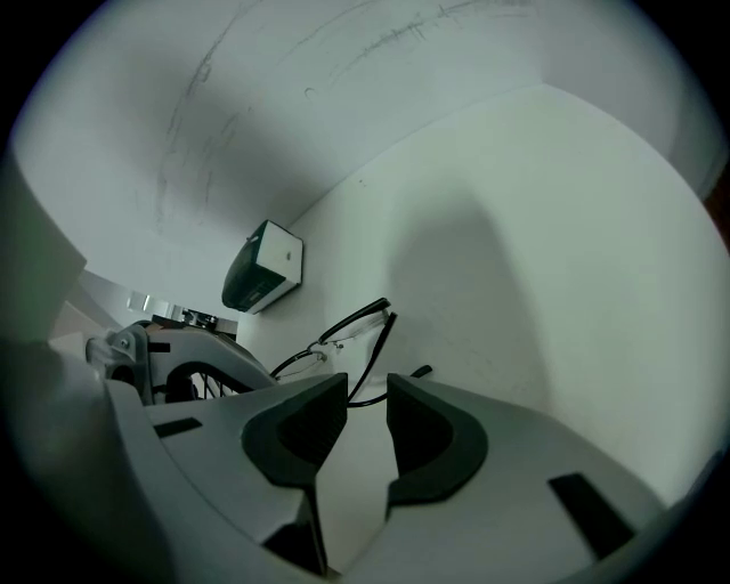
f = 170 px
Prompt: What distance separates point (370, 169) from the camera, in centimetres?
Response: 23.2 cm.

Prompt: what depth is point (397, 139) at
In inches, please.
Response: 8.2 in.

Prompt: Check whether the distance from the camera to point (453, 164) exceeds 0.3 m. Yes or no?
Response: No.

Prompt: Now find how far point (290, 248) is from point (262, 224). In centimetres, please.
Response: 5.4 cm.

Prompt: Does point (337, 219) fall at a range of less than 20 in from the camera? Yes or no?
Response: Yes.

